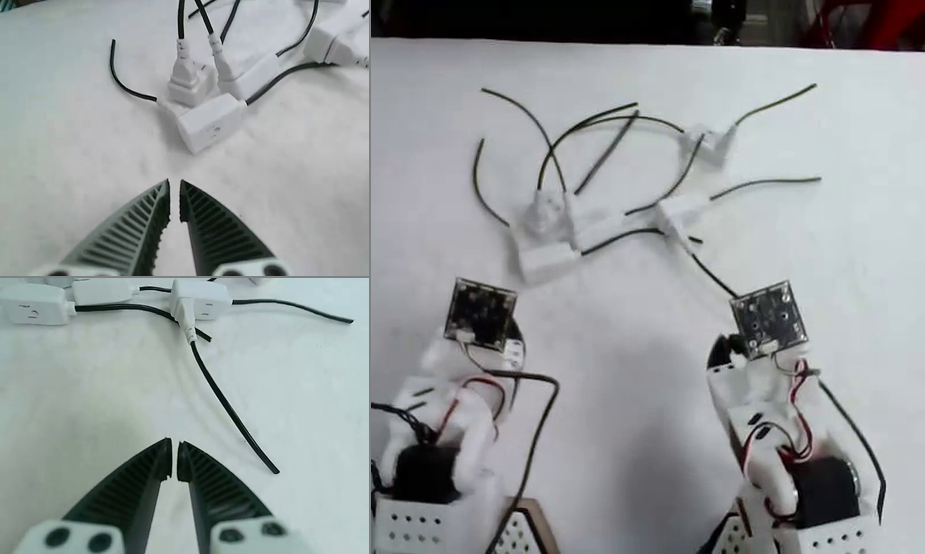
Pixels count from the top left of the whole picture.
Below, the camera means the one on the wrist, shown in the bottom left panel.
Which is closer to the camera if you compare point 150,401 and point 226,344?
point 150,401
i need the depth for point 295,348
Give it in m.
0.27
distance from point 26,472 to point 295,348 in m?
0.26
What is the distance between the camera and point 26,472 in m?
0.19
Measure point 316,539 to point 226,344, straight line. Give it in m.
0.18
